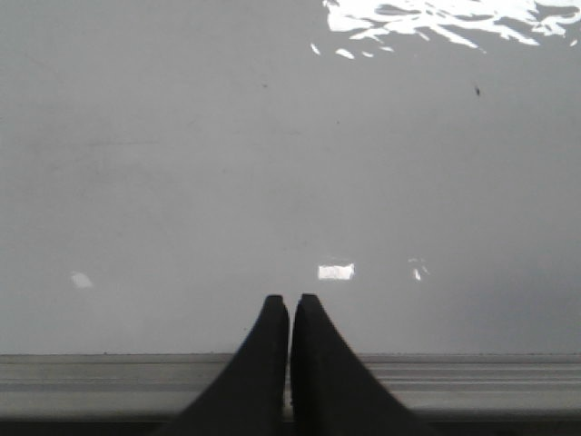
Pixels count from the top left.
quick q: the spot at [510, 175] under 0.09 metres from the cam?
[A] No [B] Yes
A
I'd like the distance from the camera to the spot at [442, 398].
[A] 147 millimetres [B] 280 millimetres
A
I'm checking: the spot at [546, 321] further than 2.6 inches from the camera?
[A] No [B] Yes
B
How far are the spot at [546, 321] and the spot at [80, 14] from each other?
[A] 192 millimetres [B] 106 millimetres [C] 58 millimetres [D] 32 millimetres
A
